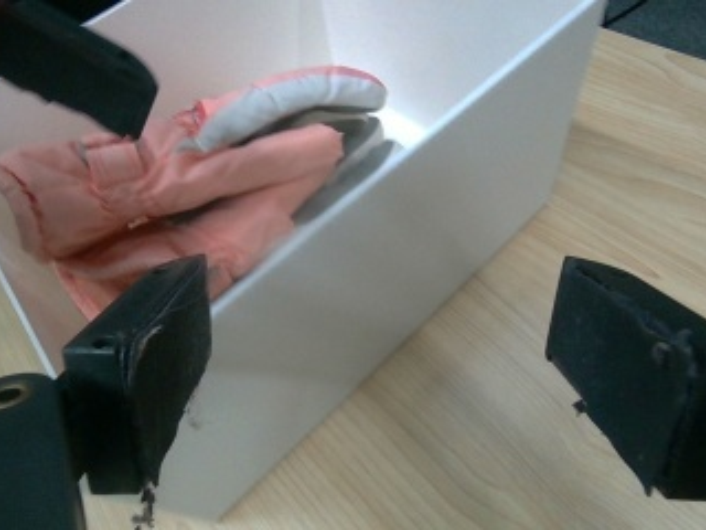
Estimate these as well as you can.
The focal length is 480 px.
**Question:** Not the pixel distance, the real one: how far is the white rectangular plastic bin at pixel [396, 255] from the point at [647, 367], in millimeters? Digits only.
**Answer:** 140

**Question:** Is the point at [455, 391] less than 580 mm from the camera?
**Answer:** Yes.

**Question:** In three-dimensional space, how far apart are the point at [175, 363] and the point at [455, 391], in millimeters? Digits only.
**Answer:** 213

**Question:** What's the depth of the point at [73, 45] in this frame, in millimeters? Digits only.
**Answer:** 124

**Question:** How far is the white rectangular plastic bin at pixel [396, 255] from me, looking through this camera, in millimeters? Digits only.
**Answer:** 208

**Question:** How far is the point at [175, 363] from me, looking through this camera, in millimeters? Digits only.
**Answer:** 75

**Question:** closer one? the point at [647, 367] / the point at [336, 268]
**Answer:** point at [647, 367]

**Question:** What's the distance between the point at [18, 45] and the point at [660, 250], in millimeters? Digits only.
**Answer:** 324

